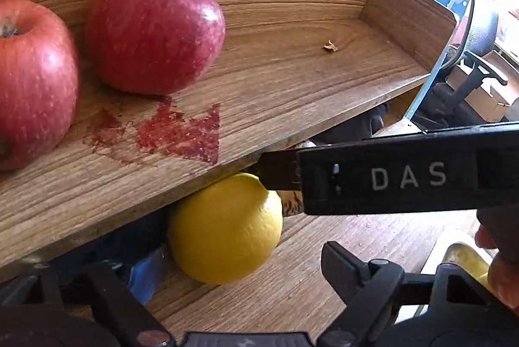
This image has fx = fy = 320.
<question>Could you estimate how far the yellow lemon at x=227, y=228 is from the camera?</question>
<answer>136 mm</answer>
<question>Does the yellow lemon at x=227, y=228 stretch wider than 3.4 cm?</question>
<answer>Yes</answer>
